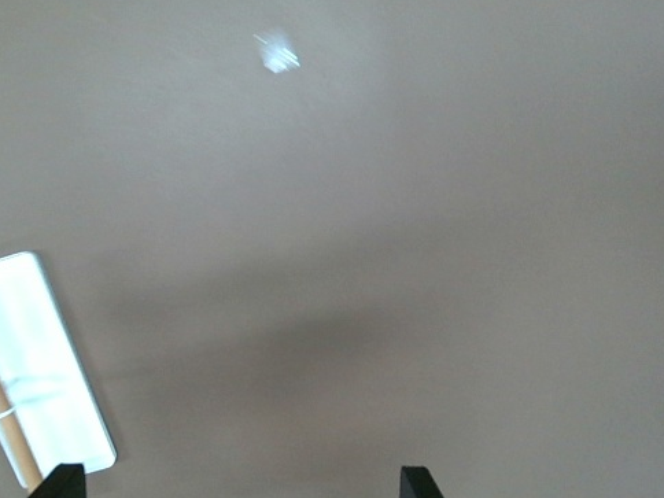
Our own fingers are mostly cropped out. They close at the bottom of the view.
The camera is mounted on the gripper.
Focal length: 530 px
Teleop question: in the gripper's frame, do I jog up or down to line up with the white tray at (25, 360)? down
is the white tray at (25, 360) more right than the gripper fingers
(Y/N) N
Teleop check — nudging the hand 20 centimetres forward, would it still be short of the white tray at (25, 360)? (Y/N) Y
